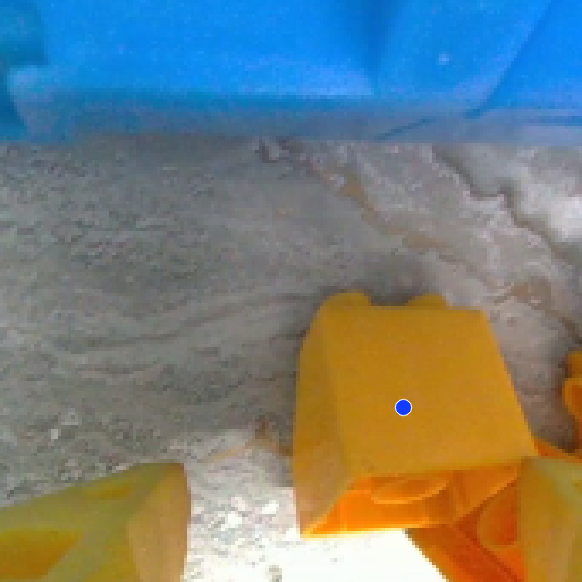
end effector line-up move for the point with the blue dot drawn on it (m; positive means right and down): (0.008, -0.014)
